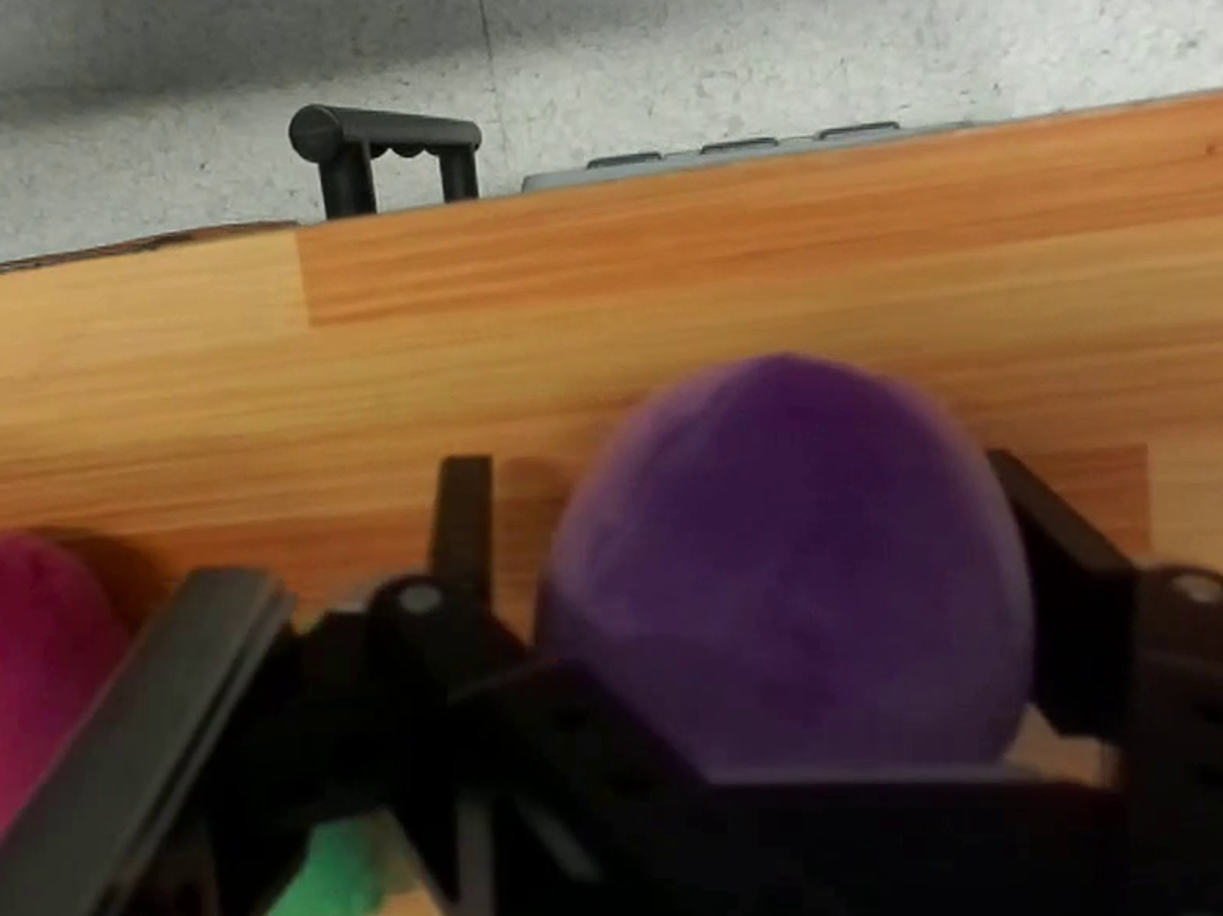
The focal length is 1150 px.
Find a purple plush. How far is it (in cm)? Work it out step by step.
Location: (787, 587)
Edge pixels: (550, 577), (1022, 555)
Span in pixels = sqrt((1022 - 550)^2 + (577 - 555)^2) = 473 px
Actual span: about 5.6 cm
Depth = focal length * actual span / span in pixels = 1150 * 5.6 / 473 = 13.6 cm
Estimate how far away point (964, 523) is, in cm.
13.5
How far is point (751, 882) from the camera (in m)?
0.074
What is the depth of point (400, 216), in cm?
17.7
